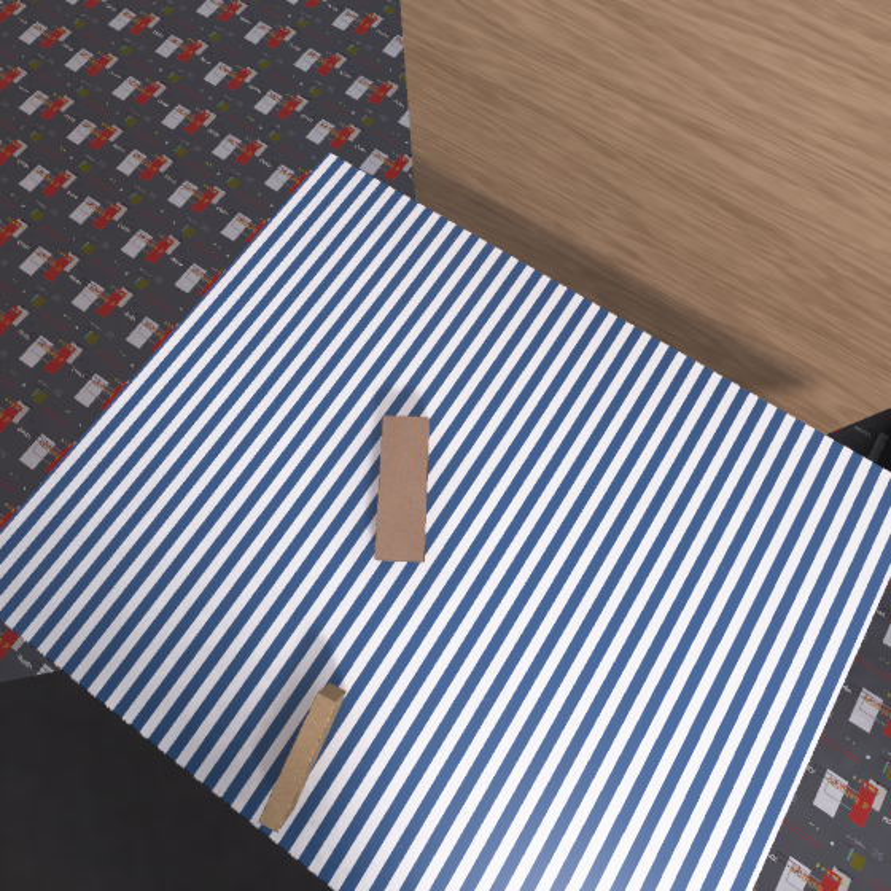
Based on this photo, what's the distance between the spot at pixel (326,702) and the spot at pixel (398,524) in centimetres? 17.6 cm
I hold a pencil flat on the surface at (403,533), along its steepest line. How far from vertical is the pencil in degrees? 90°
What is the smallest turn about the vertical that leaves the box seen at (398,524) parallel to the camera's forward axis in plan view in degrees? 2°
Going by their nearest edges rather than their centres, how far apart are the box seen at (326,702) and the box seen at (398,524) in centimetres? 12.9 cm
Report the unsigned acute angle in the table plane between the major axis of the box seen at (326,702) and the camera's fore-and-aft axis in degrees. 23°
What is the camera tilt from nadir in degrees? 15°
